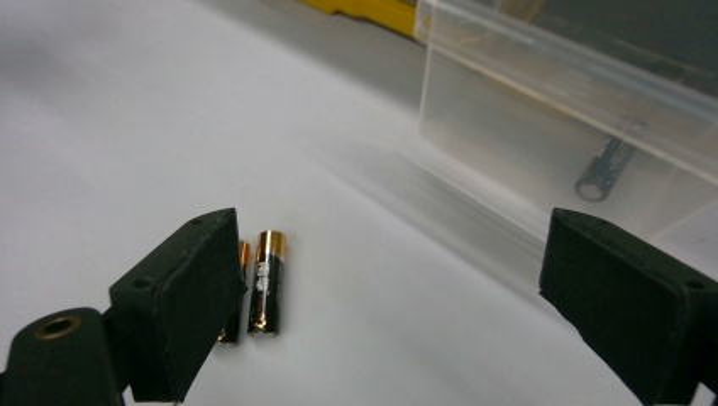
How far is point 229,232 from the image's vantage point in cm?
9.0

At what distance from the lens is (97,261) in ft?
0.63

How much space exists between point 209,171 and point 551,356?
0.660 feet

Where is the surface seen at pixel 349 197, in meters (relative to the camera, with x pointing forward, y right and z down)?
(0.205, -0.005, -0.003)

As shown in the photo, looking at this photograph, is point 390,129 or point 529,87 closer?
point 529,87

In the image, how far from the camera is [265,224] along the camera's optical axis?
0.20 metres

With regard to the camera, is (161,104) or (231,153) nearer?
(231,153)

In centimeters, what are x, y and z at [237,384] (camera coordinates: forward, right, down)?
(15.9, -5.2, 7.9)

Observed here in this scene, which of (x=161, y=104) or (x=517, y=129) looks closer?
(x=517, y=129)

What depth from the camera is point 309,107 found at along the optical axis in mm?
241

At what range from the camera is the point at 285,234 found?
0.20m

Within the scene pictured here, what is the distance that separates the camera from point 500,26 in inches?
4.49

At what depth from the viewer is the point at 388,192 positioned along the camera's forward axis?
0.675 ft

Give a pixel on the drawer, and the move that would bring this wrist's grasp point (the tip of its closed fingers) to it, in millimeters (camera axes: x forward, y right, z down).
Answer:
[603, 170], offset (93, 129, -25)

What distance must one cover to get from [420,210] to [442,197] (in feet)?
0.05

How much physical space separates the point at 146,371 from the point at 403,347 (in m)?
0.12

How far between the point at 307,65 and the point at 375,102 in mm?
62

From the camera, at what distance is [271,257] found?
17.8 cm
